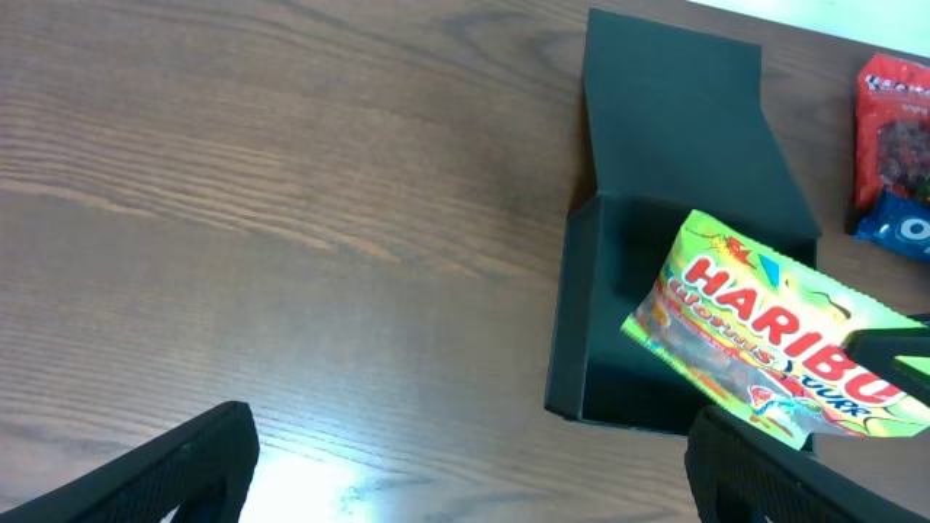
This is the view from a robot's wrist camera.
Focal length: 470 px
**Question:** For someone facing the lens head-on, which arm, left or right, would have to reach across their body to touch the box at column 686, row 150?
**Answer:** Right.

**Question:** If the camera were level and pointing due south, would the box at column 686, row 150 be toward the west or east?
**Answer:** West.

